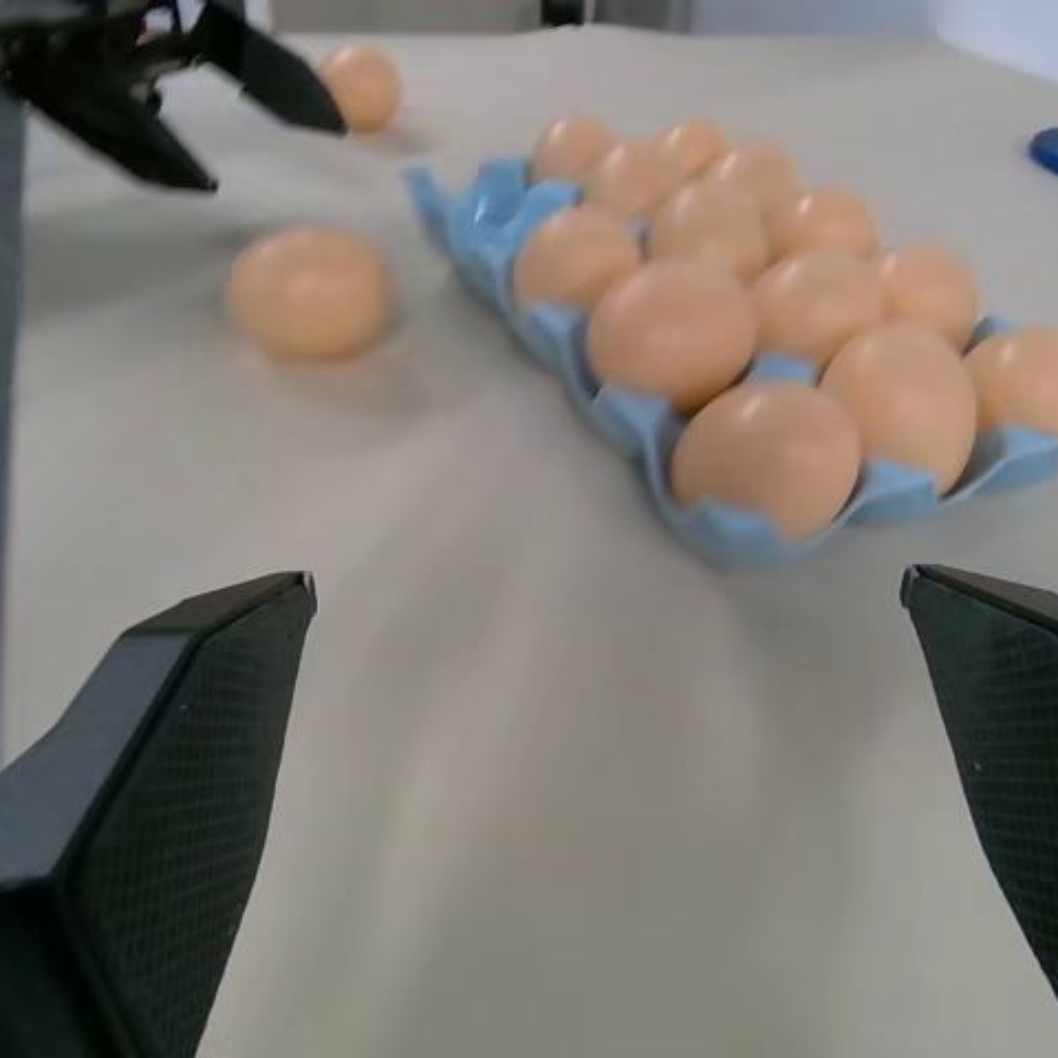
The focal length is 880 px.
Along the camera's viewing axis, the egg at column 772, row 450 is 192 mm out.
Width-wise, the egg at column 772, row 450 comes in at 40 mm.
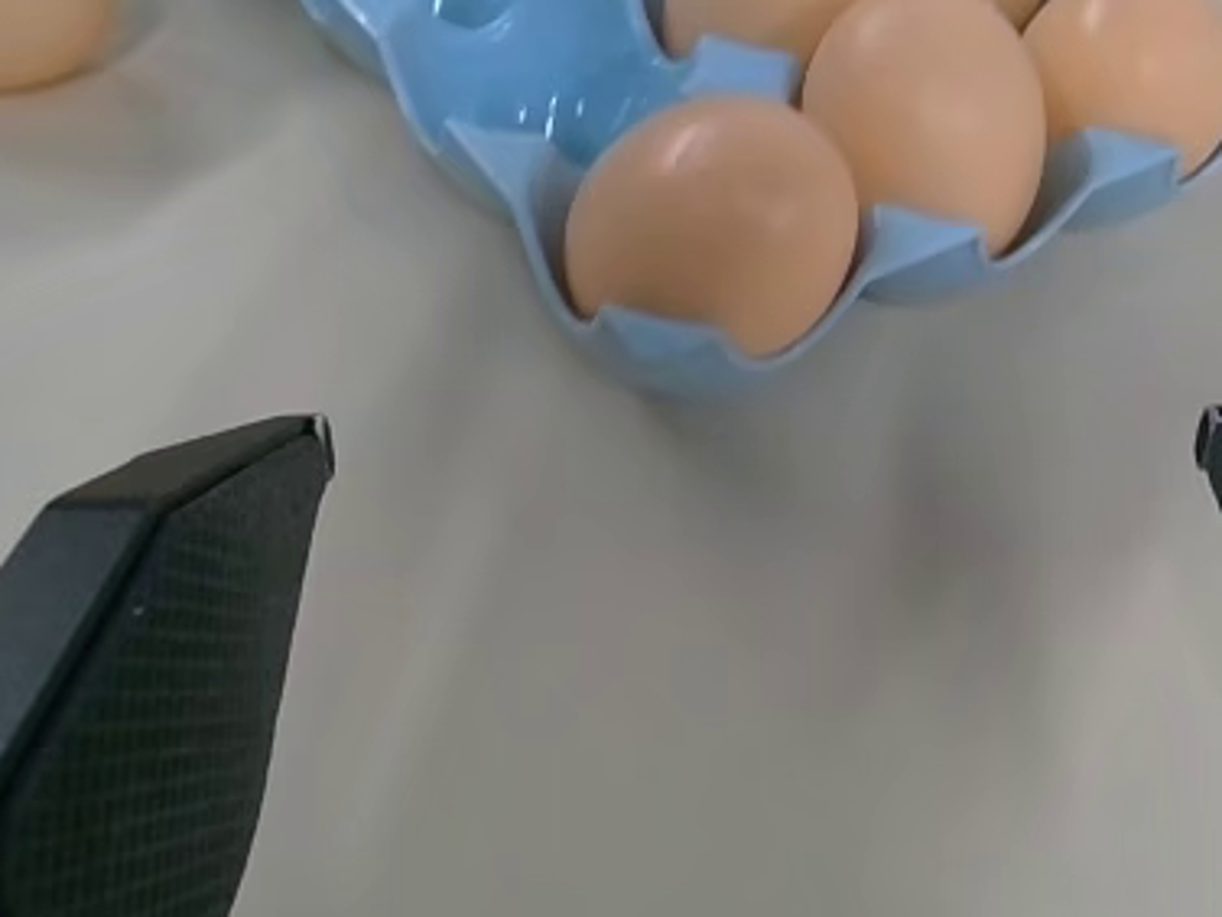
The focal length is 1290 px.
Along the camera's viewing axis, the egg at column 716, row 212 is 169 mm out.
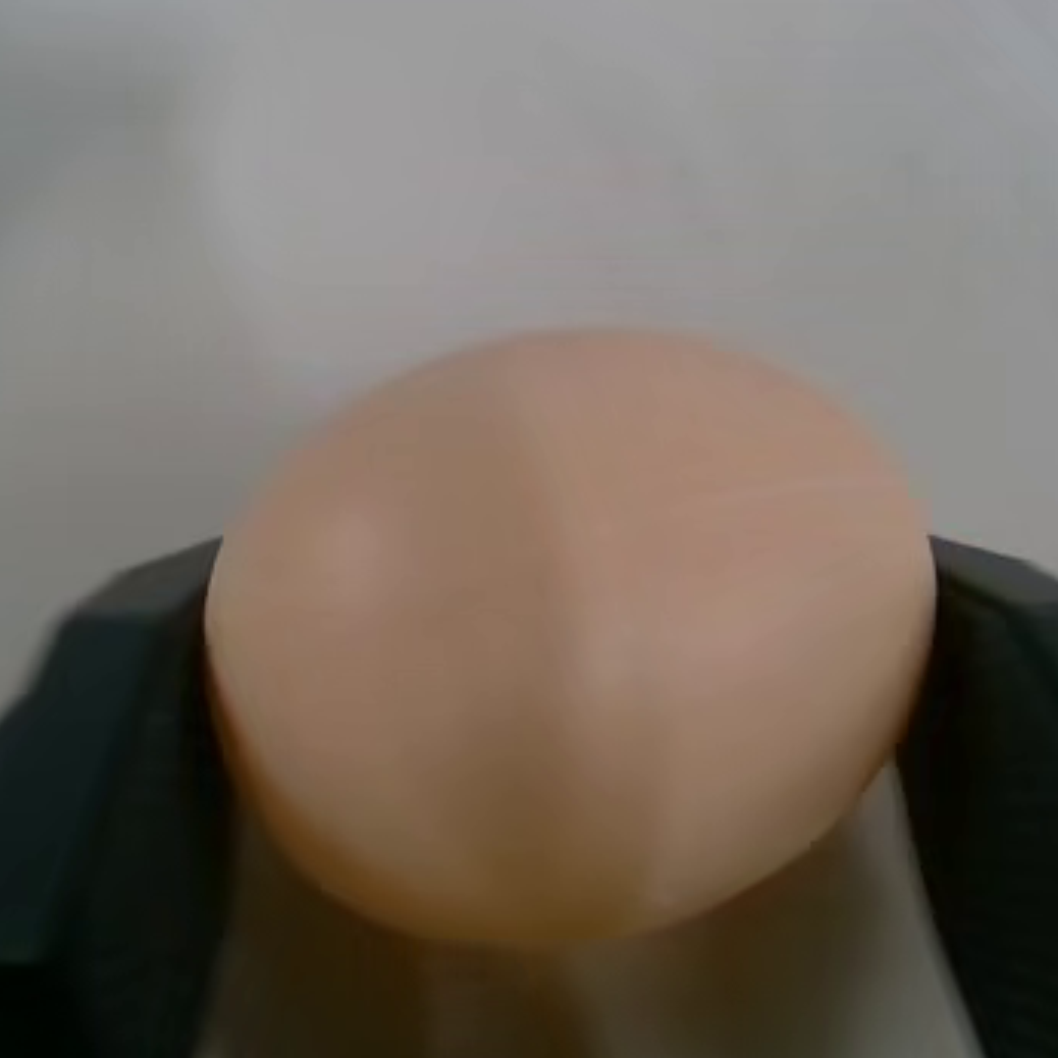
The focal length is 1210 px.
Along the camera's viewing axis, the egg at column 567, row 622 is 71 mm out.
